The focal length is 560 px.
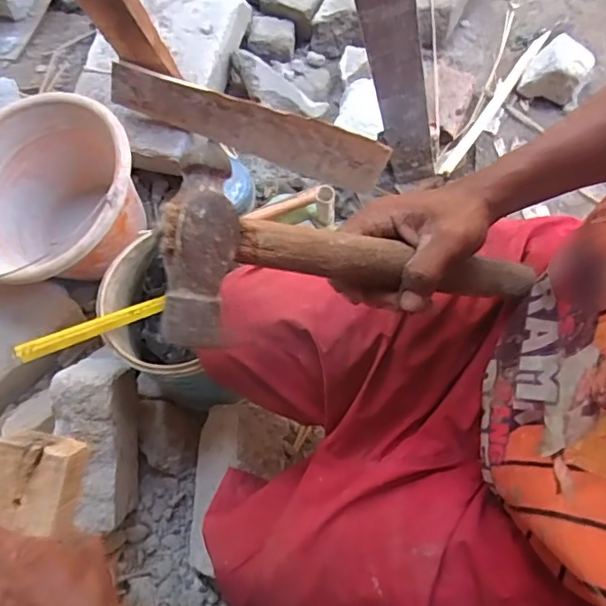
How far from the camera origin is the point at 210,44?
841mm

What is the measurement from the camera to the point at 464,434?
19.90 inches

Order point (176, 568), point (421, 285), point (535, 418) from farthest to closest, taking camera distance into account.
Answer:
point (176, 568) > point (535, 418) > point (421, 285)

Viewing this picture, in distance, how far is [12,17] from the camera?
3.074ft

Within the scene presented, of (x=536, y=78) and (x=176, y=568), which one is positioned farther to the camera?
(x=536, y=78)

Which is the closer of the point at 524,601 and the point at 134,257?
the point at 524,601

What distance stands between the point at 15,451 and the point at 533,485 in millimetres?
339

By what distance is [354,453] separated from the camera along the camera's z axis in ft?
1.75

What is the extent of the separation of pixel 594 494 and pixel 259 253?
21.9 centimetres

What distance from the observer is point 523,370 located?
0.43 metres

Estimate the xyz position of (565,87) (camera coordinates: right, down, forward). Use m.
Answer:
(0.407, -0.334, 0.865)

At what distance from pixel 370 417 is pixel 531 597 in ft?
0.60

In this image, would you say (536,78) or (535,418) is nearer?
(535,418)

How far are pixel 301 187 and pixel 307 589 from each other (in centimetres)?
58.0

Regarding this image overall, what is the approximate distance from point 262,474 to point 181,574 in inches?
7.21

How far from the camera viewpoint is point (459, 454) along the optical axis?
50.3cm

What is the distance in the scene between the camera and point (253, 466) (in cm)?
66.6

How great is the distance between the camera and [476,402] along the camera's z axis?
486 mm

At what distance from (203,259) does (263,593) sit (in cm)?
38.1

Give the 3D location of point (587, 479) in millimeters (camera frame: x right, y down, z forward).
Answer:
(158, 98, 311)

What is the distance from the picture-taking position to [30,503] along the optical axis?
0.38m

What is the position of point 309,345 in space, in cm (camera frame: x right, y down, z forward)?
(0.6, 3.6, 48.4)

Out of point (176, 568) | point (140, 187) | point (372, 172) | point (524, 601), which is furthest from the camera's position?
point (140, 187)
